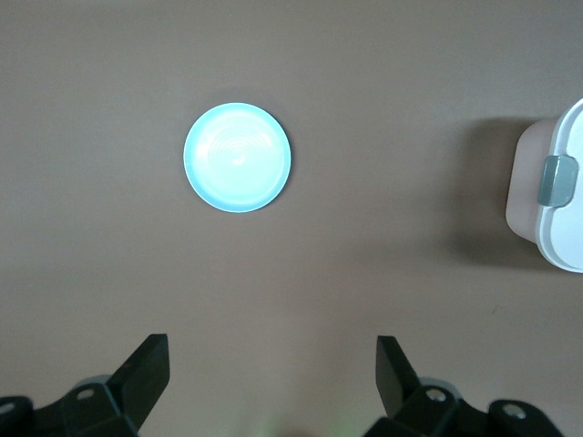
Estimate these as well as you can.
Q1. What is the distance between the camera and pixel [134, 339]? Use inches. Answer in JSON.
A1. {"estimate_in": 27}

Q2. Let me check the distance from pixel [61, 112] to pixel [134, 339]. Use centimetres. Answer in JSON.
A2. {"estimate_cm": 44}

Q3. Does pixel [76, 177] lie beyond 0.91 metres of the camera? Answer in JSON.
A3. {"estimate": false}

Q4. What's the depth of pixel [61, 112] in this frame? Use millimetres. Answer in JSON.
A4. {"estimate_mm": 622}

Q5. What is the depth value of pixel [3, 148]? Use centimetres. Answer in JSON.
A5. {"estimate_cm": 64}

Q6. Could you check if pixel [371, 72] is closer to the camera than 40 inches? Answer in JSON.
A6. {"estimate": true}

